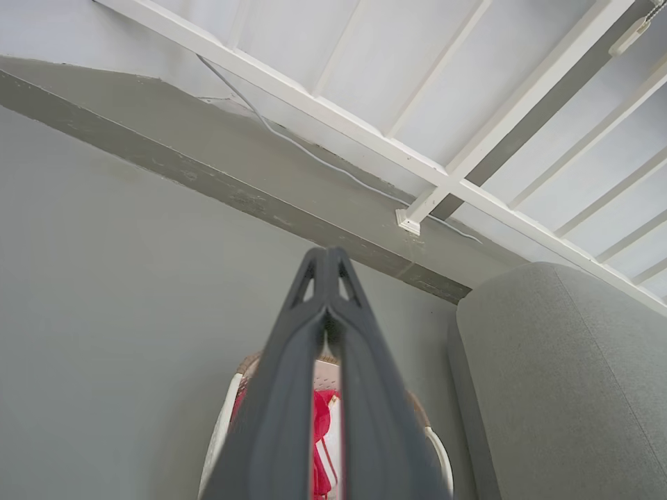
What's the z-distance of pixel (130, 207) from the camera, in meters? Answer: It's roughly 0.599 m from the lens.
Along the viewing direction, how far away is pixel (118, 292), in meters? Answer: It's roughly 0.497 m from the lens.
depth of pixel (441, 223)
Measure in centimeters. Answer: Somewhere near 106.4 cm.
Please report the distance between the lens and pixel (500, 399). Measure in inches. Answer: Depth: 22.1 in.
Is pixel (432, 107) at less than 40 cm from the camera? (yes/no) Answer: no
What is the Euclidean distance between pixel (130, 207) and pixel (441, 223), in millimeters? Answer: I get 844 mm.
